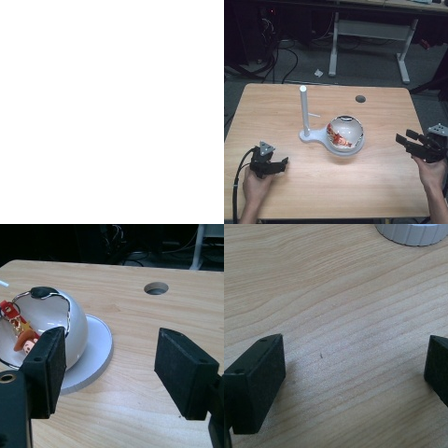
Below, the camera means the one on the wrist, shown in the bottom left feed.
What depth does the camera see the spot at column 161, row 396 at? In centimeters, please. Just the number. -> 26.6
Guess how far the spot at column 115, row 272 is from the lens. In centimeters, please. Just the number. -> 50.7
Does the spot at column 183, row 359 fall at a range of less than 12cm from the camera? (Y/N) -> Y
